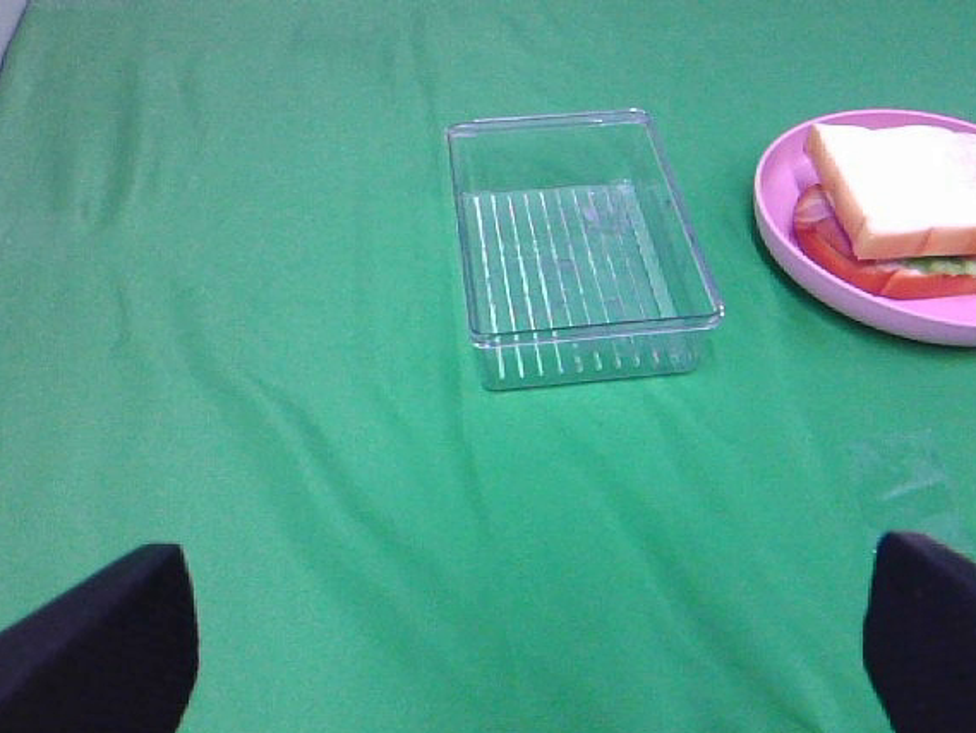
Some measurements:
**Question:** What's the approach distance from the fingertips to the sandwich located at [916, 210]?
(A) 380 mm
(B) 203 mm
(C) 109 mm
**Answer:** (A) 380 mm

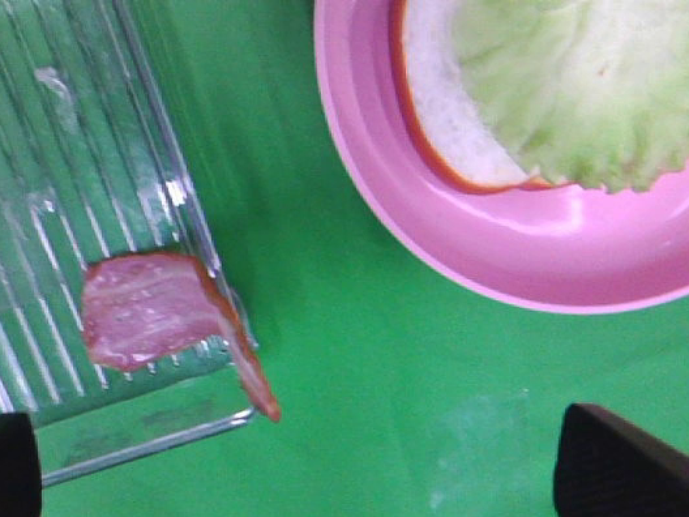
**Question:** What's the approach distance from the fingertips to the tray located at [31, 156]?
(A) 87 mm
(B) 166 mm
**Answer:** (B) 166 mm

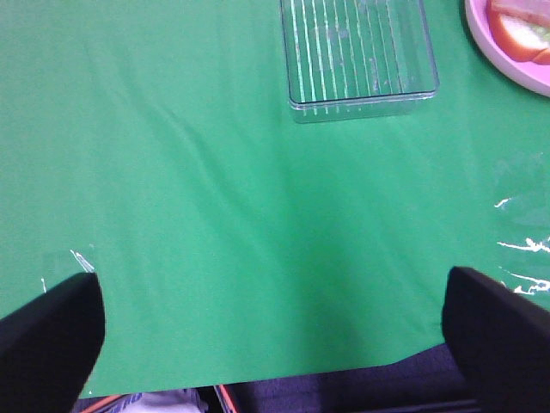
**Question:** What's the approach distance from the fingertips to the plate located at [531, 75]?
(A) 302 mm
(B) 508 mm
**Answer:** (A) 302 mm

